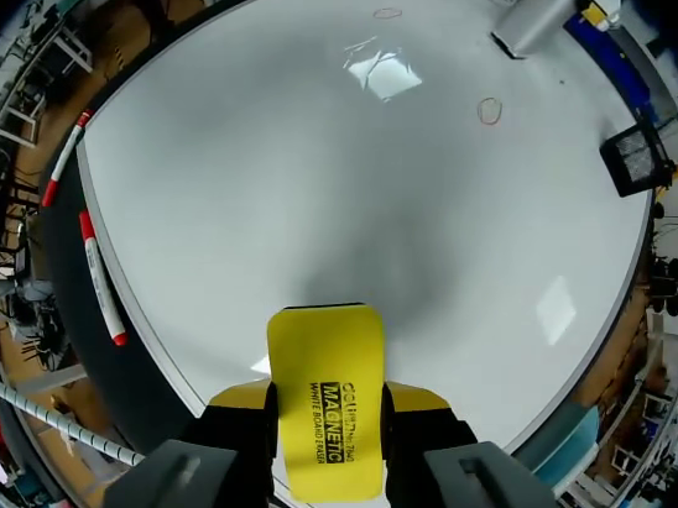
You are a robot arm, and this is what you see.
Estimate depth: point column 454, row 480. I need it in cm.
Answer: about 3.9 cm
what is distance of point column 499, row 375 to the camera
I need it in cm.
Answer: about 16.2 cm
Tell me the distance between the camera and point column 544, row 241. I need it in cm.
Answer: about 17.3 cm
What is the true 3D distance from point column 450, row 184 to point column 240, row 342? I need it in cm.
Answer: about 18.8 cm
Point column 499, row 375 and point column 454, row 480: distance? I need it in cm.
Answer: about 16.5 cm
Roughly how far is point column 230, row 340 from point column 264, row 299 in the actual scene? I need it in cm.
Answer: about 3.9 cm
